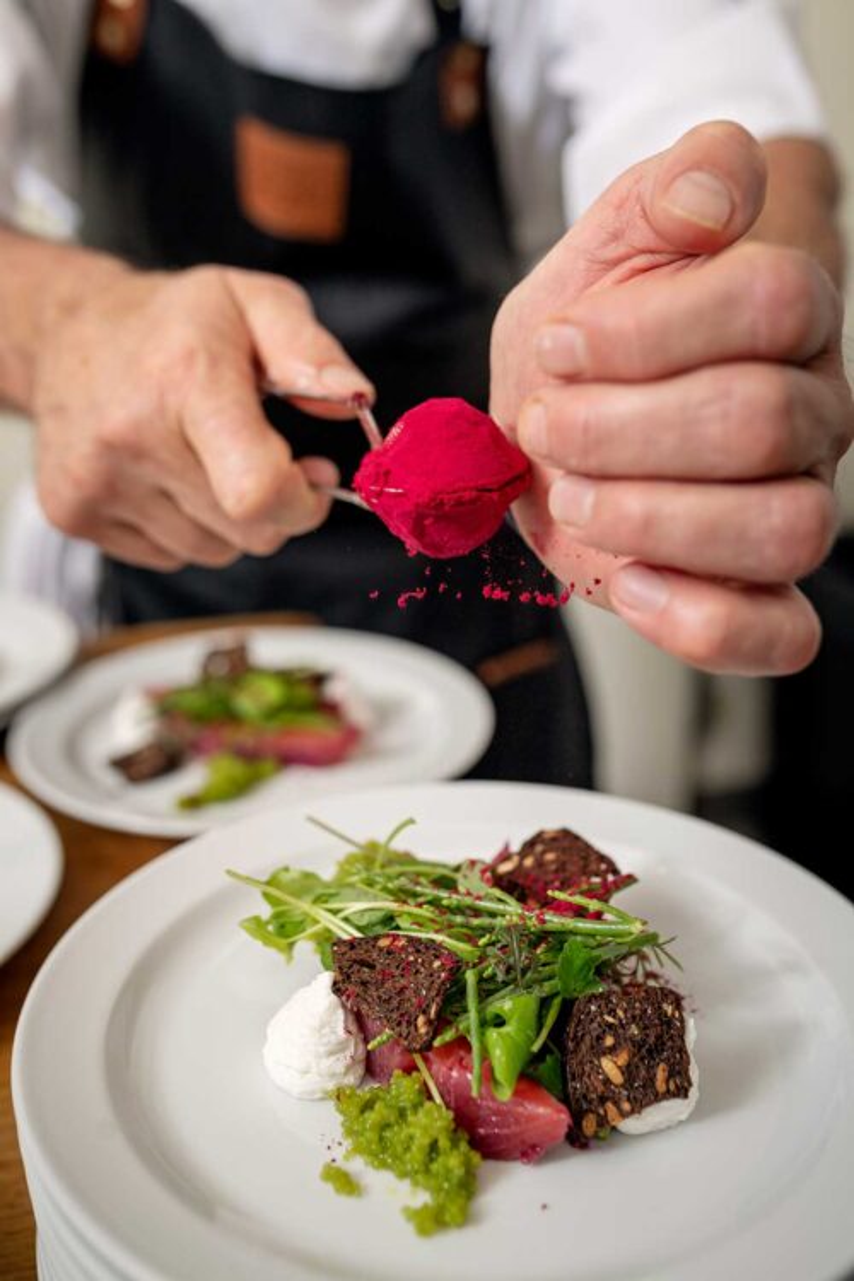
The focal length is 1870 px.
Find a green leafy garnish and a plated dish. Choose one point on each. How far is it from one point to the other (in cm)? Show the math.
Green leafy garnish: at (475, 933), depth ≈ 60.2 cm
Plated dish: at (473, 1008), depth ≈ 57.0 cm
Difference in the image plane ≈ 1.8 cm
Depth difference = 60.2 − 57.0 = 3.2 cm
Straight-line distance = √(difference in the image plane² + depth difference²) = √(1.8² + 3.2²) = 3.7 cm
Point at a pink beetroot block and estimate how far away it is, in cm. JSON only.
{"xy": [485, 1111], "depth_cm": 55.6}
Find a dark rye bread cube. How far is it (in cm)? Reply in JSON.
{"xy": [624, 1054], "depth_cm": 55.7}
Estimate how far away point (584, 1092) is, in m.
0.56
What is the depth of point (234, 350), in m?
0.70
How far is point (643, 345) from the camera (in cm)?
46.5
